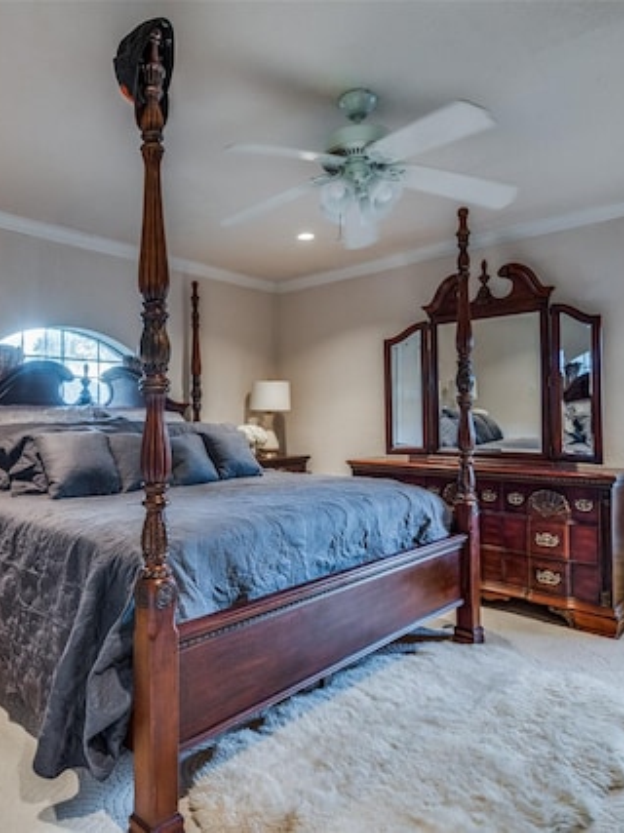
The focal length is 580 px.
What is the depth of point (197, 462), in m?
3.435
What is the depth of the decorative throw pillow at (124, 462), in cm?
326.4
